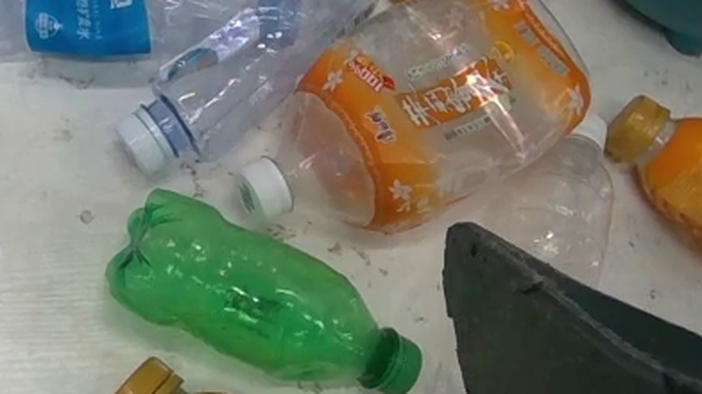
**Down or up in the picture: which way must the white-capped orange bottle at pixel (441,97) go to end up at the green plastic bottle at pixel (203,276)?**
down

**Pretend the robot grabs the white-capped orange bottle at pixel (441,97) and brings it to the green plastic bottle at pixel (203,276). Does the gripper carry it left or right in the frame?**
left

**Quick check: is the white-capped orange bottle at pixel (441,97) narrow enough for fingers that open to 20 cm? Write 1 for yes and 0 for no.**
1

**Is the measured width of the green plastic bottle at pixel (203,276) above 3 cm? Write 1 for yes and 0 for no.**
1

